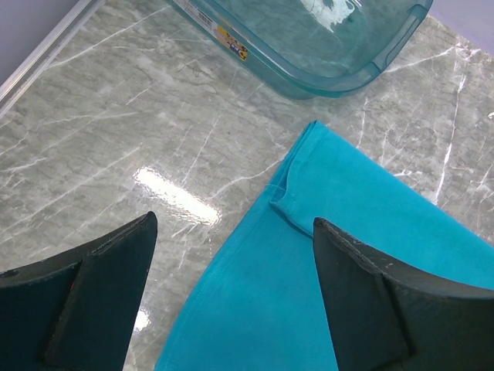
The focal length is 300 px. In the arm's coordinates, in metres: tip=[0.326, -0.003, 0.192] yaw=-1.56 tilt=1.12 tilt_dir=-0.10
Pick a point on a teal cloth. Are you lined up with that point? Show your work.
Teal cloth: pixel (252, 314)
Spot straight below the gripper: (205, 240)
Error right in the picture ≈ 0.052 m
Error up in the picture ≈ -0.076 m
Picture right, in the arm's axes = (cos(yaw), sin(yaw)) = (cos(-1.56), sin(-1.56)) = (0.011, -1.000)
Picture up, in the arm's axes = (-sin(yaw), cos(yaw)) = (1.000, 0.011)
Move = error right · picture right + error up · picture up = 0.052 · (0.011, -1.000) + (-0.076) · (1.000, 0.011) = (-0.075, -0.053) m
New position = tip + move = (0.326, -0.003) + (-0.075, -0.053) = (0.251, -0.056) m
Length of the move = √((-0.075)² + (-0.053)²) = 0.092 m
Lined up (within 0.02 m)? 0.092 ≥ 0.02, so no
